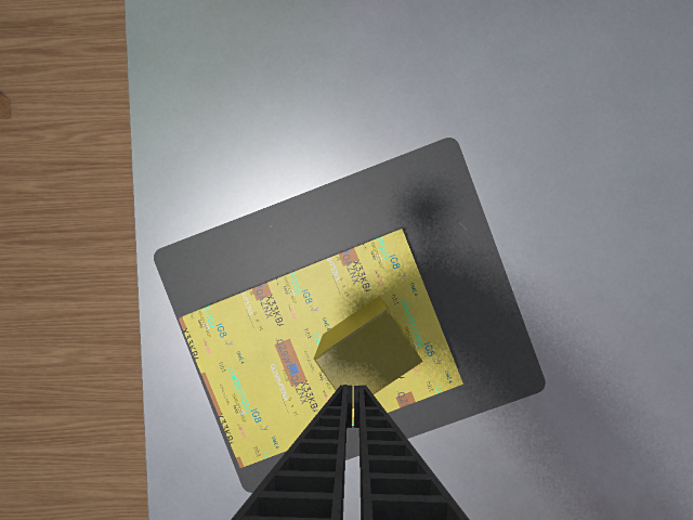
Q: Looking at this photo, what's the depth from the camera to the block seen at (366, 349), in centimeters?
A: Looks like 20.0 centimeters.
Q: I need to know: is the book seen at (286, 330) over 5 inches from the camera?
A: yes
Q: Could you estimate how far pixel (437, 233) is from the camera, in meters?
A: Roughly 0.289 meters from the viewpoint.
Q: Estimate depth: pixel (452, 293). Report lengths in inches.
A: Its depth is about 11.4 inches.
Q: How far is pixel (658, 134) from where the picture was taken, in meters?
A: 0.281 meters from the camera.
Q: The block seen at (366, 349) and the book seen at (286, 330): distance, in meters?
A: That's roughly 0.086 meters.
